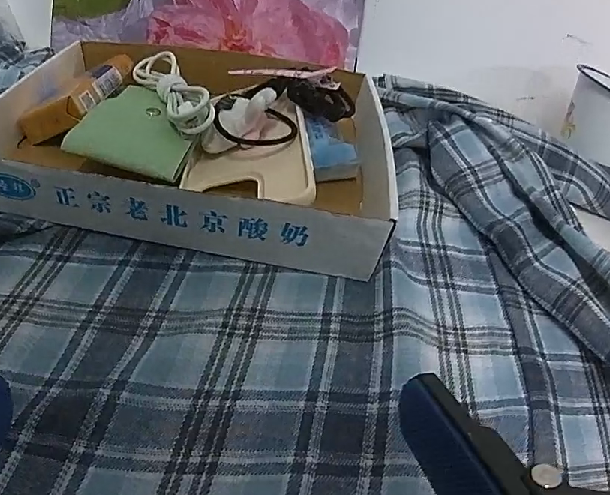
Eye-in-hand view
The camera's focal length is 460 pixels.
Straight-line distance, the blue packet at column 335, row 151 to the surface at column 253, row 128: 5.0 cm.
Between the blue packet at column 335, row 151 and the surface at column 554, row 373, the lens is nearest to the surface at column 554, row 373.
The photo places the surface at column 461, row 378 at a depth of 19.0 cm.
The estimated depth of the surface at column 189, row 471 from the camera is 13.9 cm.
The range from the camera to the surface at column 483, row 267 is 25.1 cm.
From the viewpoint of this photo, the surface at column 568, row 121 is 37.2 cm away.
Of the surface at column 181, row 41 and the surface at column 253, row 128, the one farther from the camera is the surface at column 181, row 41.
